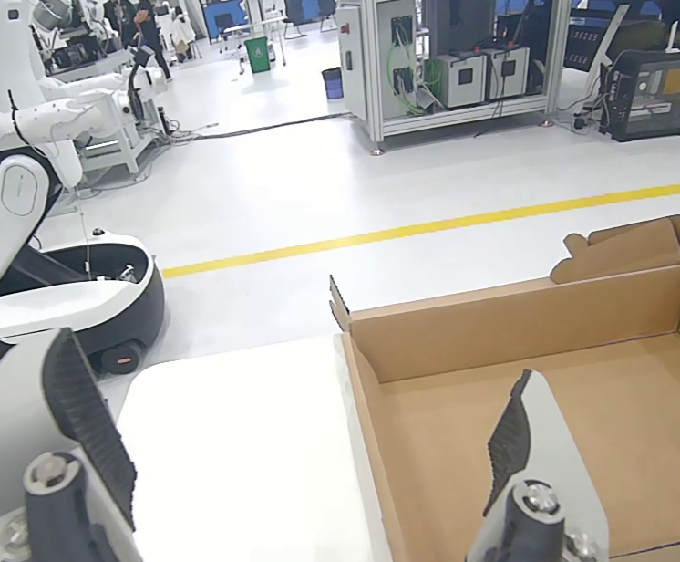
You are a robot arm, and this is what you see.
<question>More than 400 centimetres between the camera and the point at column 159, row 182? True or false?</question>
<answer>False.</answer>
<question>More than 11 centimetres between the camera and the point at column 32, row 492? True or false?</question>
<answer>False.</answer>
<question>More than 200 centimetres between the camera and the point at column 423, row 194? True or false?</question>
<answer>True.</answer>
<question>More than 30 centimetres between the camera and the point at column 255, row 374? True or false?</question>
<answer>True.</answer>
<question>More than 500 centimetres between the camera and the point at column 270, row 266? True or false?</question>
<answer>False.</answer>
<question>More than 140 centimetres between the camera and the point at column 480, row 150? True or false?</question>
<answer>True.</answer>
